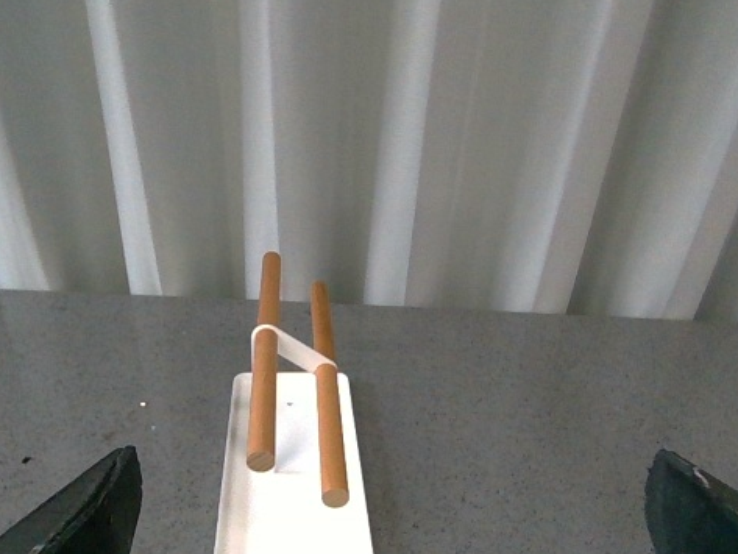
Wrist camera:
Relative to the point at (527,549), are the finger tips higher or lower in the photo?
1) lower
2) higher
2)
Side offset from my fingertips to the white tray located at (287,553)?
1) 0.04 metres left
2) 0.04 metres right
1)
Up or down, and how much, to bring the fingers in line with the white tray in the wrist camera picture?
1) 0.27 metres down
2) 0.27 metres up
1)
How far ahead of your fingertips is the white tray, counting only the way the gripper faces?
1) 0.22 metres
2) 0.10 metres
1)
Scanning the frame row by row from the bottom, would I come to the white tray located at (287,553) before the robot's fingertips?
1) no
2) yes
2)
